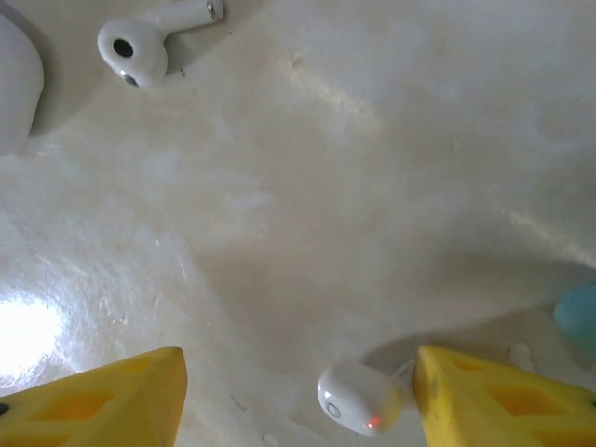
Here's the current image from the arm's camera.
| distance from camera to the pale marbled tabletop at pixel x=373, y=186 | 4 inches |
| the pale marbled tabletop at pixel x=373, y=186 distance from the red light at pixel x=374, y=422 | 2 inches |
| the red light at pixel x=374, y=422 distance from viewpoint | 3 inches |
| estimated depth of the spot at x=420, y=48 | 3 inches |
